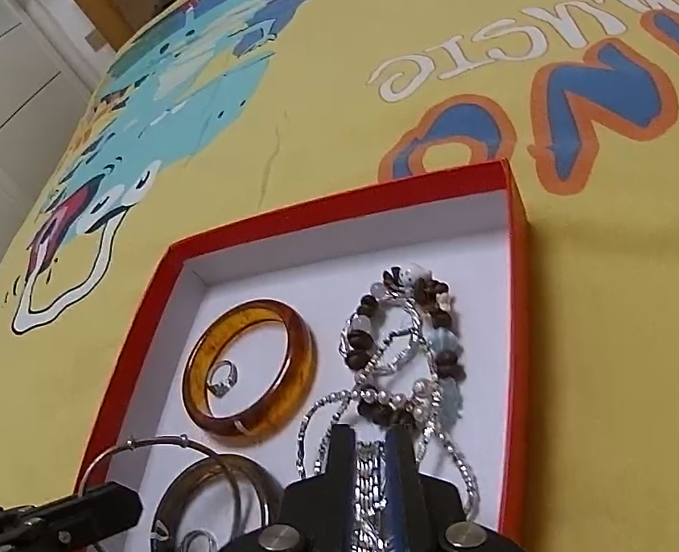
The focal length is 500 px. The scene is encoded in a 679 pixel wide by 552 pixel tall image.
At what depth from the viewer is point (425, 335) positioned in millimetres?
201

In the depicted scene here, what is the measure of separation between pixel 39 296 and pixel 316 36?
1.551 feet

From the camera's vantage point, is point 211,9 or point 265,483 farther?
point 211,9

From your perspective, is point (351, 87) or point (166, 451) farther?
point (351, 87)

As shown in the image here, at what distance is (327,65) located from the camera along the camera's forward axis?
0.48m

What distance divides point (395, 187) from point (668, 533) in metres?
0.17

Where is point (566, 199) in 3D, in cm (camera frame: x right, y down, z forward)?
(10.3, -3.6, 20.8)

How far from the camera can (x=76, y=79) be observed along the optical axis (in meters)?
1.77

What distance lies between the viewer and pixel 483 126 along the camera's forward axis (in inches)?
10.65

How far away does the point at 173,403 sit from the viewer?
0.26m

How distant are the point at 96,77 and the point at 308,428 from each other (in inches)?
83.30

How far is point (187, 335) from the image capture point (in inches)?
11.37

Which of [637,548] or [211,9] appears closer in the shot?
[637,548]

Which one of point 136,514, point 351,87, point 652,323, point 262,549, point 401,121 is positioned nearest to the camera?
point 262,549

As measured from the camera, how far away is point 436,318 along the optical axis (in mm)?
196

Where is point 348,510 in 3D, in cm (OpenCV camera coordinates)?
(0.1, 4.4, 8.6)

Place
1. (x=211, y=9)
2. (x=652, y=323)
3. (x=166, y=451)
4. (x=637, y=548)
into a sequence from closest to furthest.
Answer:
(x=637, y=548)
(x=652, y=323)
(x=166, y=451)
(x=211, y=9)

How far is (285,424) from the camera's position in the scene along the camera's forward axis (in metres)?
0.21

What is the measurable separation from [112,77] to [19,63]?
0.60 meters

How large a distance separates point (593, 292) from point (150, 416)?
0.23m

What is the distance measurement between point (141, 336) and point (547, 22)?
362 mm

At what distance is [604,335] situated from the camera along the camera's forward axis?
0.16 m

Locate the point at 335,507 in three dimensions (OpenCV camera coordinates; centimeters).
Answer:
(-0.1, 4.4, 8.8)
